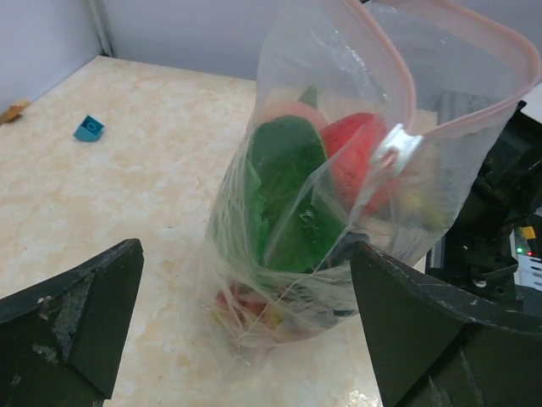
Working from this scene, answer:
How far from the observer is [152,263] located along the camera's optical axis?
420 mm

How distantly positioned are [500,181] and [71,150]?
57.3cm

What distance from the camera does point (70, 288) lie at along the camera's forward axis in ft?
0.29

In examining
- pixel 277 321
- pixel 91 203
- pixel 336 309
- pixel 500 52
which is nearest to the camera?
pixel 500 52

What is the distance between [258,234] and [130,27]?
763mm

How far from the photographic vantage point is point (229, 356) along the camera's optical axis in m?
0.35

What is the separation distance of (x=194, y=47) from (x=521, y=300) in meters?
0.71

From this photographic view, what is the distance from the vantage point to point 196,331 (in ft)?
1.21

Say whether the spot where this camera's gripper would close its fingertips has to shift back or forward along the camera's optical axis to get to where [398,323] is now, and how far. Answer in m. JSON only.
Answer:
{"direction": "back", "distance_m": 0.044}

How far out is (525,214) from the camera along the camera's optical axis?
0.38 m

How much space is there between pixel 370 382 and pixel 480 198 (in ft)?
0.72

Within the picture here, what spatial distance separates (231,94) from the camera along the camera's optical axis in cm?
67.2

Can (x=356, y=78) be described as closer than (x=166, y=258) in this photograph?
Yes

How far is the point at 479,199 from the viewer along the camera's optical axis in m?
0.40

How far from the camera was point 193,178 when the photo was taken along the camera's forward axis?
51.8 cm

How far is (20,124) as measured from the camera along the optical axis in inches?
23.89

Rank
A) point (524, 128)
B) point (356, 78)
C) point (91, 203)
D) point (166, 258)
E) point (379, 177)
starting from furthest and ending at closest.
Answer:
point (91, 203), point (166, 258), point (524, 128), point (356, 78), point (379, 177)

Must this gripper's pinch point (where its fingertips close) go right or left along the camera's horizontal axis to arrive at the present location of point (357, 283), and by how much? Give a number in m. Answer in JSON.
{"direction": "right", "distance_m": 0.044}

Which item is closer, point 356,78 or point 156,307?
point 356,78

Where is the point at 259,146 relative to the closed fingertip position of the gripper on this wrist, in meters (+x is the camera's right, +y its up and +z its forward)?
(0.005, 0.050, 0.051)

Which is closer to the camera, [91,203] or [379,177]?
[379,177]

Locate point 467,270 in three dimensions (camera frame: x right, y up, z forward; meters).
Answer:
(0.213, -0.073, 0.413)

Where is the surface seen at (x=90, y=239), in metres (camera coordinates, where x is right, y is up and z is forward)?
(-0.227, -0.045, 0.441)

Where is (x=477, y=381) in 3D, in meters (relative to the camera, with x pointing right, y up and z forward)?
(0.038, -0.033, 0.071)

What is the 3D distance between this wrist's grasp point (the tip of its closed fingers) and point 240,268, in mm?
85

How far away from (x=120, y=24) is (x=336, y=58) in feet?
2.55

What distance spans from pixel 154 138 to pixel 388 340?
0.54 meters
